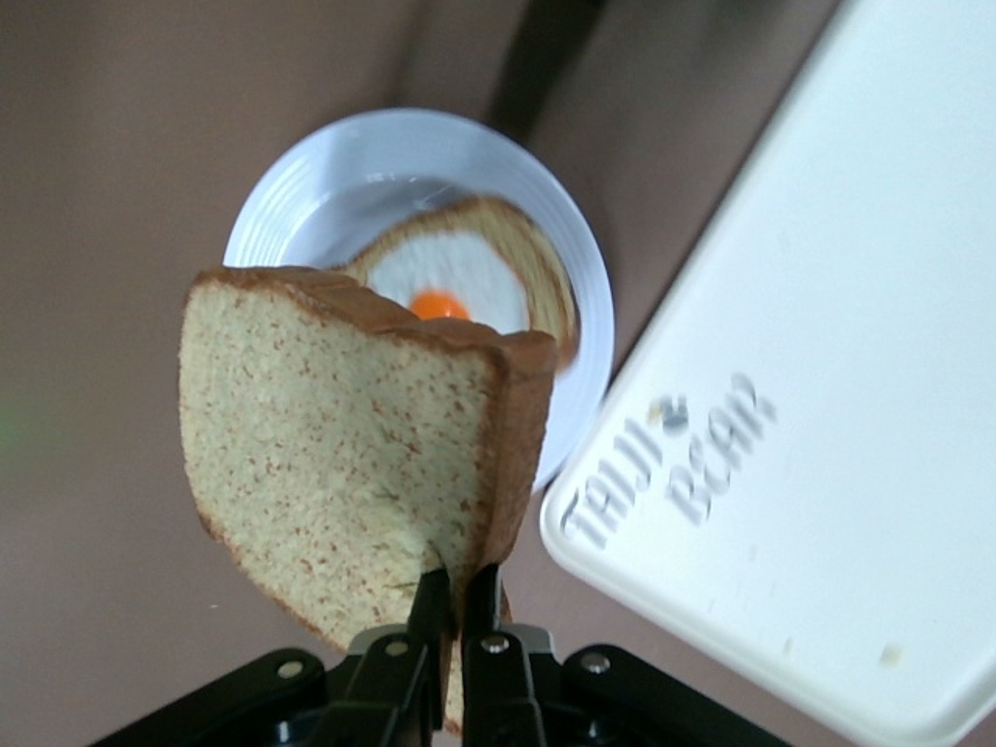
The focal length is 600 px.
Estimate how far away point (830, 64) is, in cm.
28.1
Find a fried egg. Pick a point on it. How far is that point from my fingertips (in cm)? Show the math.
Where the fingertips would meet: pixel (461, 595), depth ~ 16.4 cm
Fried egg: pixel (438, 273), depth ~ 29.2 cm
Ahead = object depth - fingertip depth = 29.2 - 16.4 = 12.8 cm
Right of the fingertips ~ -2.0 cm
Down from the fingertips ~ -11.0 cm
Total distance = sqrt(ahead**2 + right**2 + down**2) = sqrt(12.8**2 + (-2.0)**2 + (-11.0)**2) = 17.0 cm
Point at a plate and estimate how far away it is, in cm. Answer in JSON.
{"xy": [371, 170], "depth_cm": 30.9}
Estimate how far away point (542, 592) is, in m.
0.376
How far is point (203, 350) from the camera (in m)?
0.195
